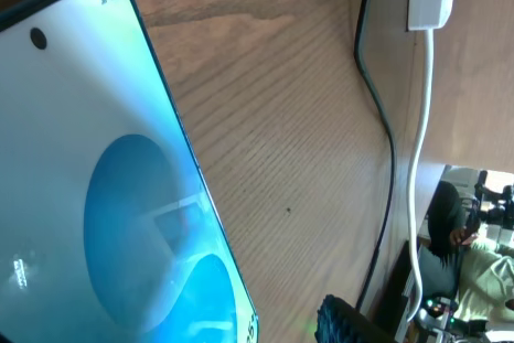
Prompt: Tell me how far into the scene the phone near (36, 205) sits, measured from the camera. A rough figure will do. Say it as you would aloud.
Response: sixty-eight millimetres

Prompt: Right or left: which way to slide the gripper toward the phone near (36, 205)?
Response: left

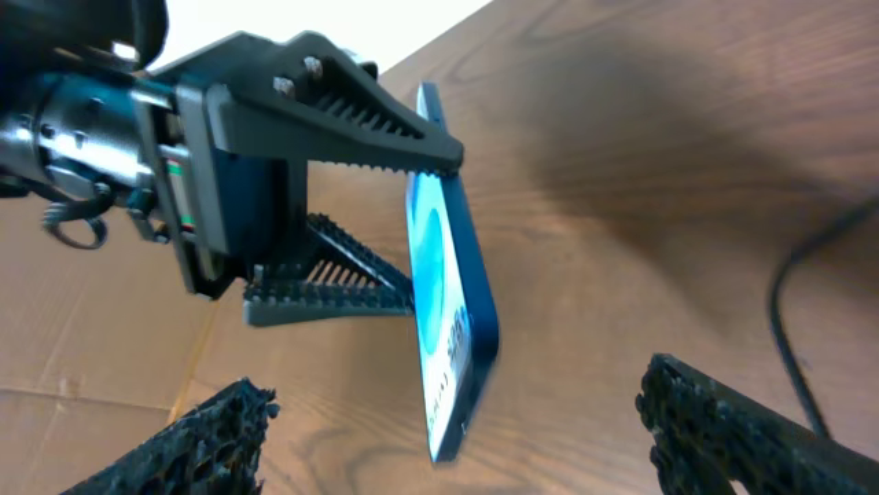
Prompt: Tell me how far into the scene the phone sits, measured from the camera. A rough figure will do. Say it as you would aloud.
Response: one hundred sixteen millimetres

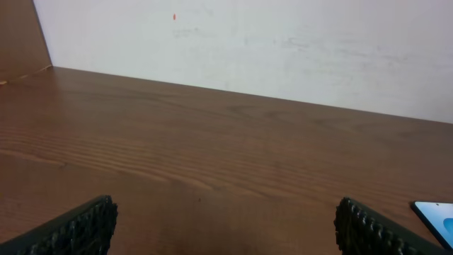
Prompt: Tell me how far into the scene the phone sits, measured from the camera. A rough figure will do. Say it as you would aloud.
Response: three hundred eleven millimetres

